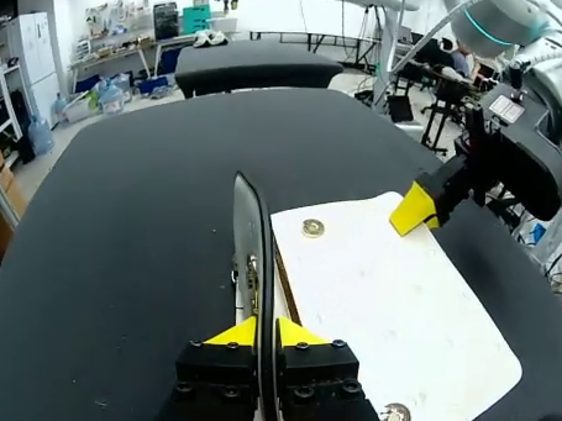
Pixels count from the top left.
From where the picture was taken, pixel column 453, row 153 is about 212cm away.
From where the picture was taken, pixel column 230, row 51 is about 126cm away.
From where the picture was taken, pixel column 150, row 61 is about 322cm away.
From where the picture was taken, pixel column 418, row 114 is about 283cm away.
